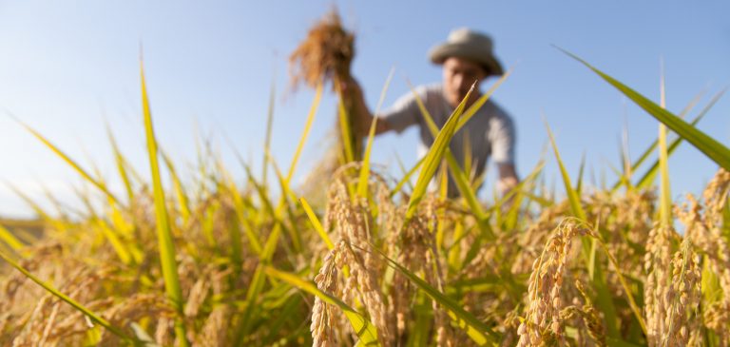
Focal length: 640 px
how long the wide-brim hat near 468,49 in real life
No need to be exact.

It measures roughly 0.3 m.

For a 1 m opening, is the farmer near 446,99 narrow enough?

Yes

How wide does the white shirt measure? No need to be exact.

Roughly 0.5 m.

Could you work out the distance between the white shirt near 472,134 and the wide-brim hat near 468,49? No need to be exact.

It's about 0.4 m.

